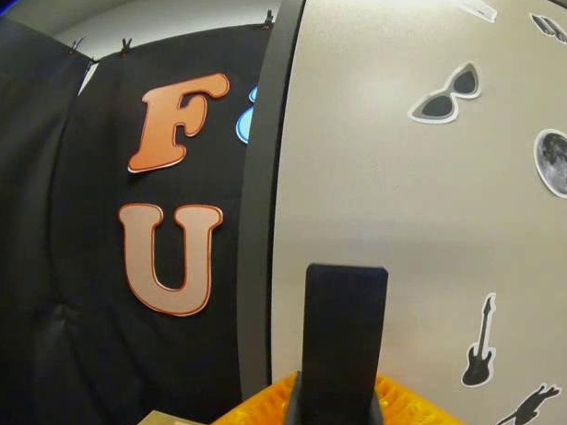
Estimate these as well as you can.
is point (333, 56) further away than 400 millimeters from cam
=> No
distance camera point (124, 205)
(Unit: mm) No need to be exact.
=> 718
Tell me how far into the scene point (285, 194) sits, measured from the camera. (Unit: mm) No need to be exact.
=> 157
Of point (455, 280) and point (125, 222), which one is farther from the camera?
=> point (125, 222)
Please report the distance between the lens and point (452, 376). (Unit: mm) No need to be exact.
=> 126
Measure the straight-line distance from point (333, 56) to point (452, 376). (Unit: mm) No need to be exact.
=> 224
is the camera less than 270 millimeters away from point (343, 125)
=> Yes
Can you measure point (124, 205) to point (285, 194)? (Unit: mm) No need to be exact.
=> 702
